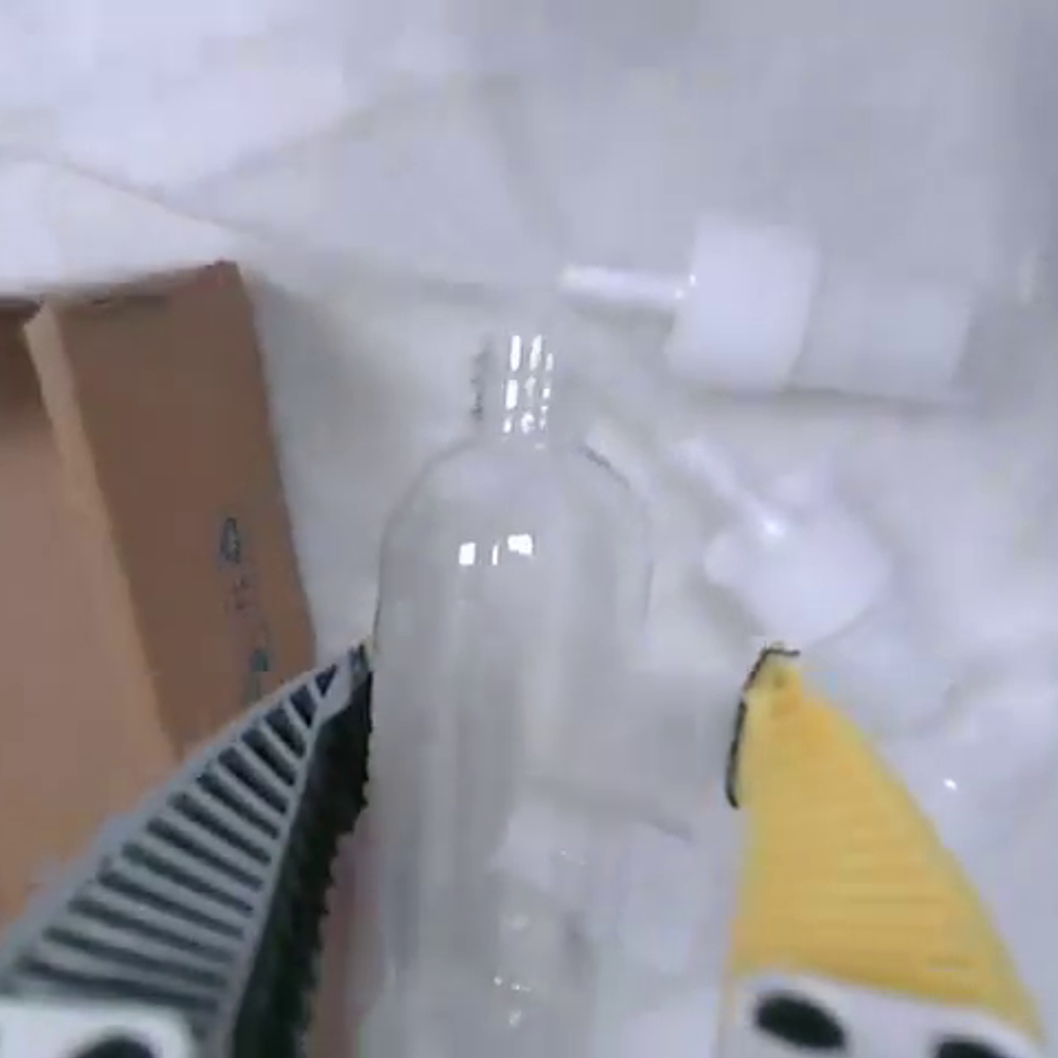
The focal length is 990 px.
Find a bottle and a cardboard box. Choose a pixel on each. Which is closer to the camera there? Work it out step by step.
Bottle: at (769, 319), depth ≈ 13.5 cm
Cardboard box: at (18, 562), depth ≈ 20.2 cm
Comparison: 13.5 < 20.2
Closer to the camera: bottle
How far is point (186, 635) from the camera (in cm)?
14.9
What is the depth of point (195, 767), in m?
0.10
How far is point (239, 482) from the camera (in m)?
0.17
